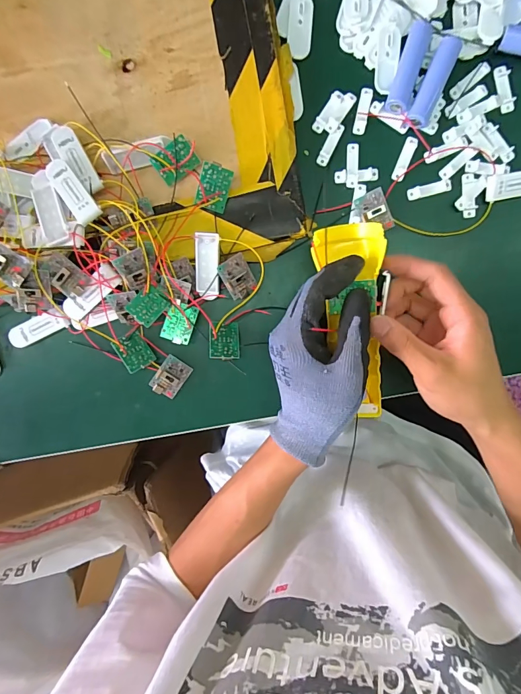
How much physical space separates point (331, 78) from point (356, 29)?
0.128 ft

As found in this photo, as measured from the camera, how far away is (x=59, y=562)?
1.974 feet

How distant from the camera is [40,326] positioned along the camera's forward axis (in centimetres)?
35.0

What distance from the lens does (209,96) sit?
314 mm

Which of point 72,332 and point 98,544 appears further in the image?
point 98,544

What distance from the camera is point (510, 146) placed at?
1.043 ft

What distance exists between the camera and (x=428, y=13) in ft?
0.992

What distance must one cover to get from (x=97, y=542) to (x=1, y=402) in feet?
1.191

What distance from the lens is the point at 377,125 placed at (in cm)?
32.3

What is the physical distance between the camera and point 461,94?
0.314m

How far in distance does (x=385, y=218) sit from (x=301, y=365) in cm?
15.4

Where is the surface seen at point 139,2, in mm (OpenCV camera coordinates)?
(-99, -283, 309)

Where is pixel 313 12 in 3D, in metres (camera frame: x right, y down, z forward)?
(0.043, -0.276, 0.311)

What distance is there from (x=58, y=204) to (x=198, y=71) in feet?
0.522

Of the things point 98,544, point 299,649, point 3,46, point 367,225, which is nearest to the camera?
point 299,649

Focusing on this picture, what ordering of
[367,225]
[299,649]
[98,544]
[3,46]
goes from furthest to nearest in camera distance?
[98,544] > [3,46] > [367,225] > [299,649]

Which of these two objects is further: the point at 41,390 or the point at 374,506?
the point at 41,390

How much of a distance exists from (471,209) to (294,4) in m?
0.225

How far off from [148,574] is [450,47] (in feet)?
1.688

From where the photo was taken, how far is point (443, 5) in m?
0.306

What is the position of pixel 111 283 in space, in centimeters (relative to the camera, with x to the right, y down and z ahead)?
(-12.7, -5.4, 32.1)

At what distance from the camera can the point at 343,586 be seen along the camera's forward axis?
271 mm

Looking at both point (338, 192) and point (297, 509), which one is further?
point (297, 509)
